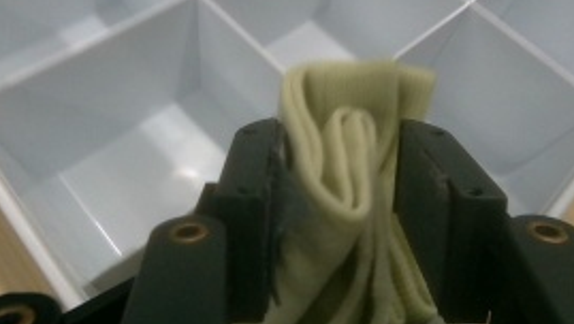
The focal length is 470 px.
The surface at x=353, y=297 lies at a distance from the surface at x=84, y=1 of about 17.7 cm.
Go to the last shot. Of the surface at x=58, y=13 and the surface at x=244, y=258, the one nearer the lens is the surface at x=244, y=258.
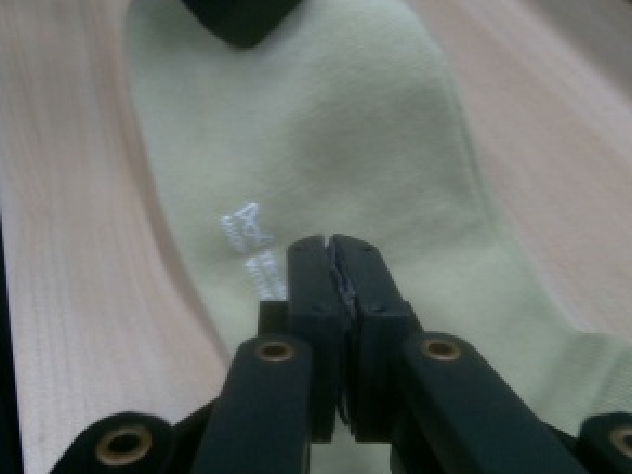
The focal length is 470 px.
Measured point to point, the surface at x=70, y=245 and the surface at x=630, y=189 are 17.5 cm apart.
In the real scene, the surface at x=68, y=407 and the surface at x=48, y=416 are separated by 0.6 cm, point to point.
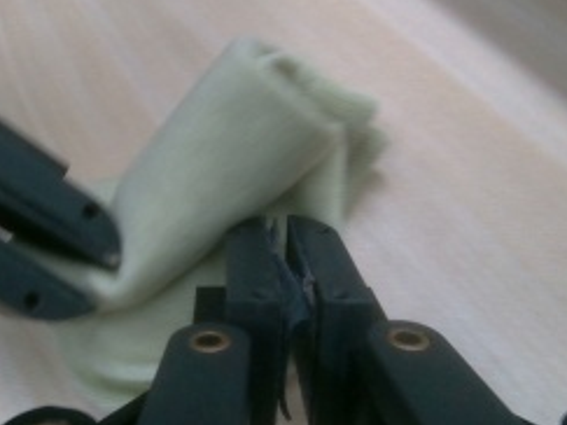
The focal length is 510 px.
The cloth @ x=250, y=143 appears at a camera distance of 8.7 cm.
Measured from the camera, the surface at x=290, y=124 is 8.7 cm away.
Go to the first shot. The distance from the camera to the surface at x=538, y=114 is 17.0 cm.
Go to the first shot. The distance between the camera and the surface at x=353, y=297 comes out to 9.6 cm.
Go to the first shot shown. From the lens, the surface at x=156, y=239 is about 6.7 cm away.
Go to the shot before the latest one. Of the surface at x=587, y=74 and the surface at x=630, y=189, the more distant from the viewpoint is the surface at x=587, y=74.
